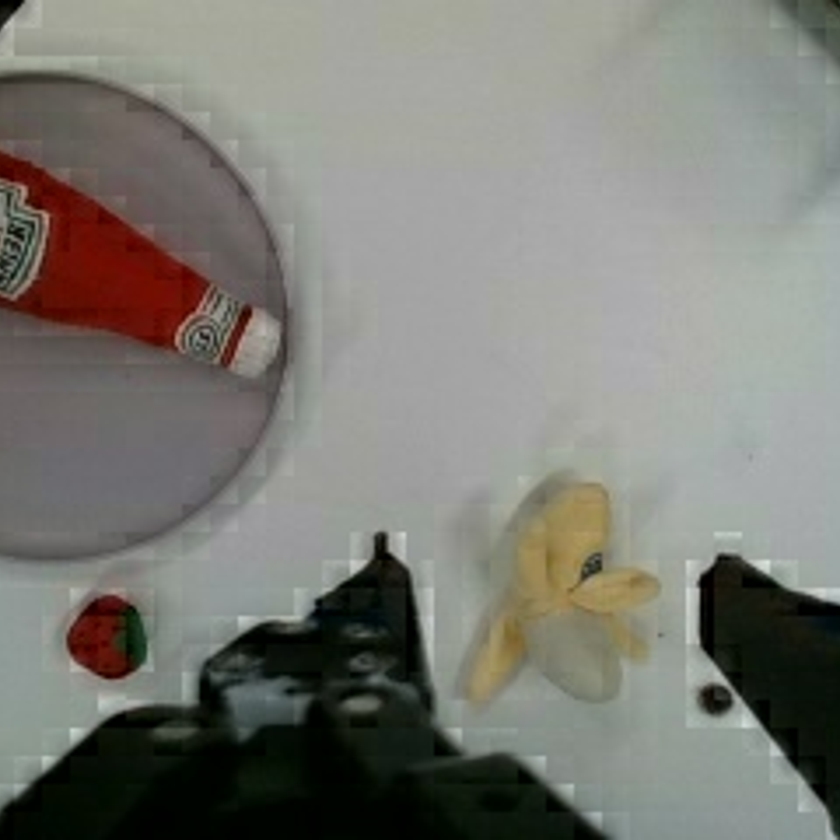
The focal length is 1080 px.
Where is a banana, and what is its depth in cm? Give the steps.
Location: (558, 586)
Edges: (511, 585), (629, 627)
Apparent size = sqrt((629 - 511)**2 + (627 - 585)**2) = 125 px
True size ~ 6.7 cm
Distance from the camera = focal length * true size / apparent size = 1080 * 6.7 / 125 = 57.9 cm
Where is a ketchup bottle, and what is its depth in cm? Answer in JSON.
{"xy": [50, 253], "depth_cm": 49.2}
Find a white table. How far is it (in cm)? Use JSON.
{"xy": [572, 264], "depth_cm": 56.8}
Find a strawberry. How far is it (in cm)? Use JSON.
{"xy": [110, 635], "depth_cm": 54.3}
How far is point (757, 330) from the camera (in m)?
0.57
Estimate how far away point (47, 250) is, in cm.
49.2
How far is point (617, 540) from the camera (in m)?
0.57
